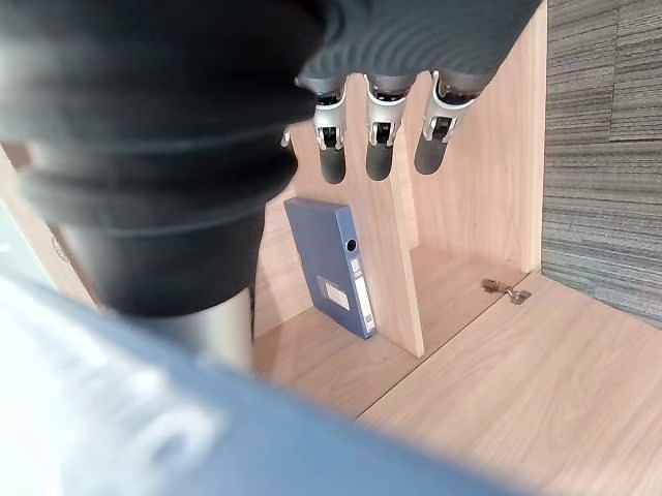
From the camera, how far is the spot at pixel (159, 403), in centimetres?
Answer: 12.3 cm
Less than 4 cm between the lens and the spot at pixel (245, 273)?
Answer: nope
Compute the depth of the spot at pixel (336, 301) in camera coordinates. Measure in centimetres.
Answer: 48.7 cm
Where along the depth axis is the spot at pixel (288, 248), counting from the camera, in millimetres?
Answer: 509 mm
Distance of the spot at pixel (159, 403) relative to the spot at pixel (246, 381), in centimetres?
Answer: 4.5 cm
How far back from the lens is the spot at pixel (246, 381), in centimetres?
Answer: 10.3 cm
